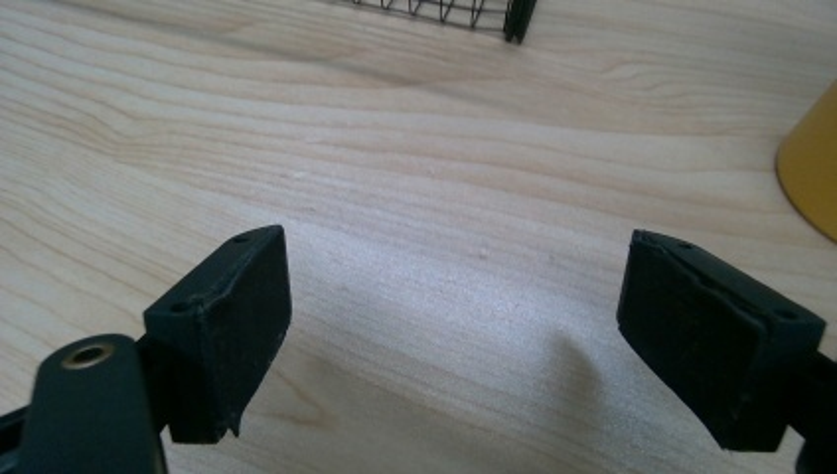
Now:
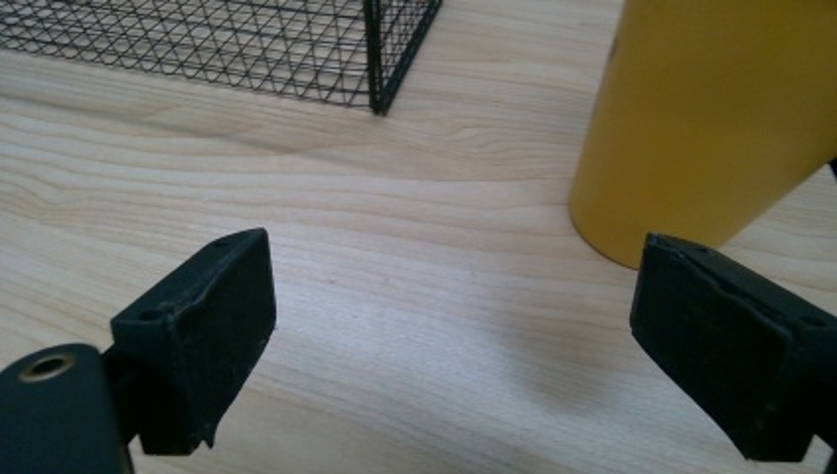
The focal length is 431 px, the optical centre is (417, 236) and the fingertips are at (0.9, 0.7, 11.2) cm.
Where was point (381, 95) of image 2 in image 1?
[519, 18]
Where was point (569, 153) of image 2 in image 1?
[763, 101]
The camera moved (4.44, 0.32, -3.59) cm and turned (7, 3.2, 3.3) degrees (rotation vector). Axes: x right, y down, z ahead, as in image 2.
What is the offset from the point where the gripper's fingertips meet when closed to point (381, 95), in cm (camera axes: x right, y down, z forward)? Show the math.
Same point in image 1: (519, 18)
Lens distortion: small
Without the rotation = (519, 18) rotated by (-7, -3.2, -3.3) degrees = (479, 78)
Shift in x = 479 - 381 = 98 px
Pixels from centre = 479 - 417 = 62 px
Depth = (focal length * move right - pixels from centre * move ahead) / shift = (431 * 4.44 - 62 * (-3.59)) / 98 = (1913.64 - (-222.58)) / 98 = 2136.22 / 98 = 21.8 cm
Right of the camera = (x - centre x) * depth / focal length = (381 - 417) * 21.8 / 431 = -1.8 cm
Down from the camera = (y - centre y) * depth / focal length = (95 - 236) * 21.8 / 431 = -7.1 cm
Offset = (right, down, depth) - fingertips = (-1.8, -7.1, 21.8) - (0.9, 0.7, 11.2) = (-2.7, -7.8, 10.6) cm
Between the fingers? no
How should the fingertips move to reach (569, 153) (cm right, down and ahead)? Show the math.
Same point in image 1: (763, 101)
Lens distortion: small
Without the rotation = (763, 101) rotated by (-7, -3.2, -3.3) degrees = (709, 144)
Shift in x = 709 - 569 = 140 px
Pixels from centre = 709 - 417 = 292 px
Depth = (focal length * move right - pixels from centre * move ahead) / shift = (431 * 4.44 - 292 * (-3.59)) / 140 = (1913.64 - (-1048.28)) / 140 = 2961.92 / 140 = 21.2 cm
Right of the camera = (x - centre x) * depth / focal length = (569 - 417) * 21.2 / 431 = 7.5 cm
Down from the camera = (y - centre y) * depth / focal length = (153 - 236) * 21.2 / 431 = -4.1 cm
Offset = (right, down, depth) - fingertips = (7.5, -4.1, 21.2) - (0.9, 0.7, 11.2) = (6.6, -4.8, 10.0) cm
Between the fingers? no
